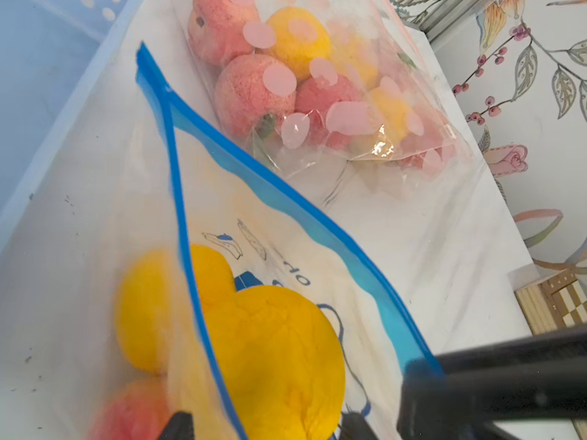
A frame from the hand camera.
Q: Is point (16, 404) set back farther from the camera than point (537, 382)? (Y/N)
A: Y
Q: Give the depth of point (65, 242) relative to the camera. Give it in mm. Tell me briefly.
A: Close to 209 mm.
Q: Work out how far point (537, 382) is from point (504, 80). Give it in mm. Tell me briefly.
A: 666 mm
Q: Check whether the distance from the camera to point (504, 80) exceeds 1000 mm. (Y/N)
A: N
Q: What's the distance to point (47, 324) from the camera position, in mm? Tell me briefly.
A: About 190 mm.
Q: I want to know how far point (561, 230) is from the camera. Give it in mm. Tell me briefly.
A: The depth is 601 mm.
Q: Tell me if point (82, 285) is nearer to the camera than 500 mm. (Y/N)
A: Y
